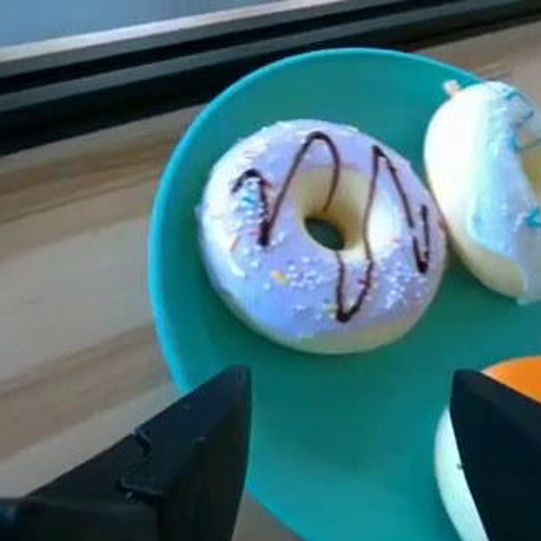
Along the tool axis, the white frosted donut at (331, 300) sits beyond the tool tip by 5.1 cm.
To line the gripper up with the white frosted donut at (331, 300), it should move 0.5 cm left and 0.3 cm up.
